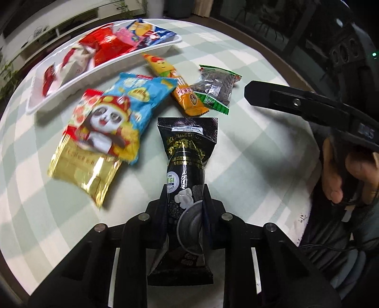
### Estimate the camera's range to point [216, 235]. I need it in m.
Depth: 0.067 m.

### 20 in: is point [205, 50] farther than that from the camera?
No.

